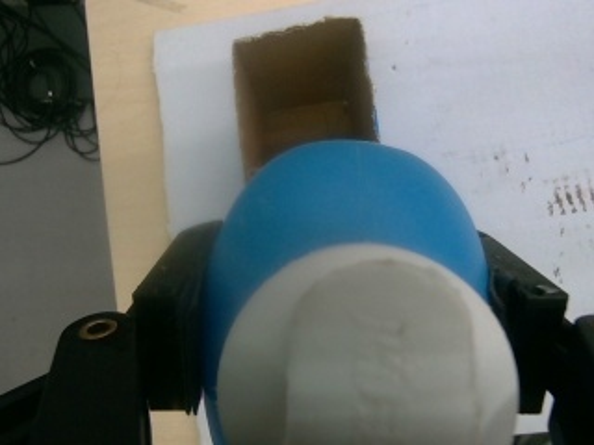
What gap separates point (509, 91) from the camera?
1.448ft

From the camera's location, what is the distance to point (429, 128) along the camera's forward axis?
0.446 meters

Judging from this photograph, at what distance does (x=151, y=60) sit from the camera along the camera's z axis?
495 millimetres

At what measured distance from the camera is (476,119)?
44.3cm

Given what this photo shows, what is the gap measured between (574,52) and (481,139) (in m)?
0.136

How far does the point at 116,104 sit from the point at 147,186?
4.47 inches

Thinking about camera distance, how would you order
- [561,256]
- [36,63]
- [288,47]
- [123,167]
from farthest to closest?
[36,63] → [123,167] → [561,256] → [288,47]

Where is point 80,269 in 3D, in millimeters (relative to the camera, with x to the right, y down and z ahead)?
(-638, 140, 1171)

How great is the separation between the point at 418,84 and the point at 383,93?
4.0cm

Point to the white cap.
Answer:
(370, 356)

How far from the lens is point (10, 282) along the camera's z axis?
119.0 cm

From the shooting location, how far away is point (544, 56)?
0.440m

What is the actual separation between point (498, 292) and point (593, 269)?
43.8 cm

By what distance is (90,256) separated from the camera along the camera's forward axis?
117.1 centimetres

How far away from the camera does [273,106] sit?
0.441 m

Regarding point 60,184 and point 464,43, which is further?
point 60,184

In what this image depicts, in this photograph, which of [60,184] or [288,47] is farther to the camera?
[60,184]

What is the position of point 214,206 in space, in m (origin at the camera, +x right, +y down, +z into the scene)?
(-0.096, -0.018, 0.465)
